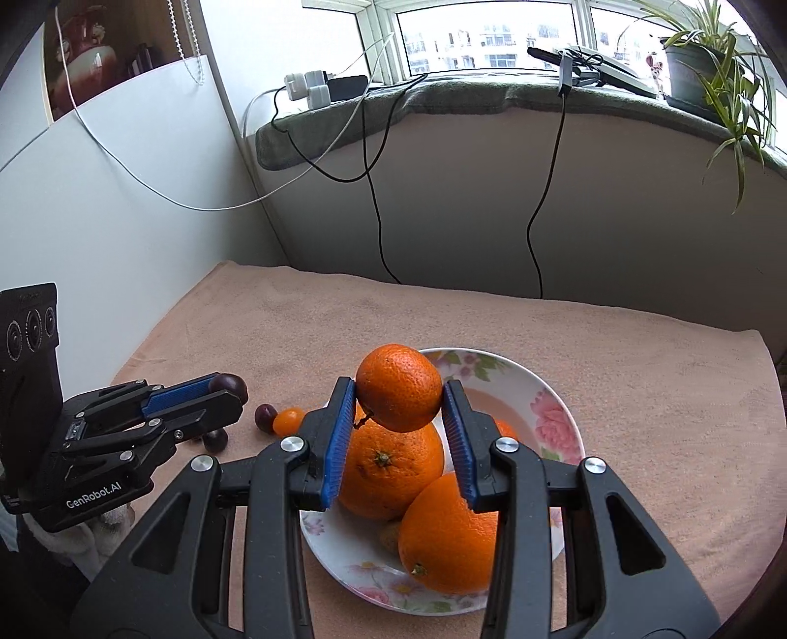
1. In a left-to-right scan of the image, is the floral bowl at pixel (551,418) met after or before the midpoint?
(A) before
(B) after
(B) after
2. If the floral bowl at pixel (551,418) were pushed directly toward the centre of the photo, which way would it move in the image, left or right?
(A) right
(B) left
(B) left
